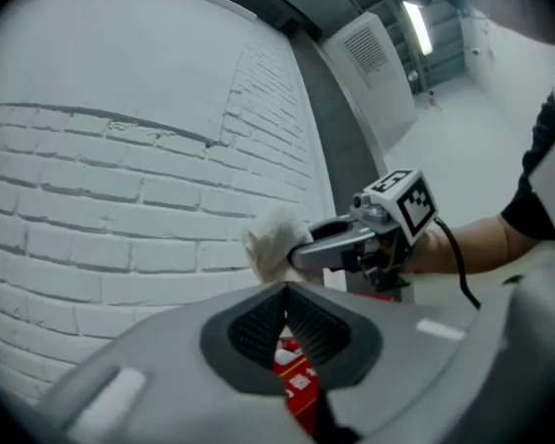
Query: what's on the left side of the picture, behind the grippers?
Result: a white brick wall
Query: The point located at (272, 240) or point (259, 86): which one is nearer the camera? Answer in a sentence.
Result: Between the point located at (272, 240) and point (259, 86), the one that comes first in depth is the point located at (272, 240).
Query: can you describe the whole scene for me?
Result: a gripper with black ribbed fingers is in the foreground, with something red and patterned showing between and below them. to the right, a person's arm reaches in by a second gripper that has a cube with black and white markers on it and seems to hold something whitish. behind them are a white brick wall and a ceiling with a bright light.
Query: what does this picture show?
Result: a close-up view from a gripper by a white brick wall, with another gripper carrying a marker cube and a person's arm on the right.
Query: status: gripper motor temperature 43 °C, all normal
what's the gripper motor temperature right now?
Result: 43 °C
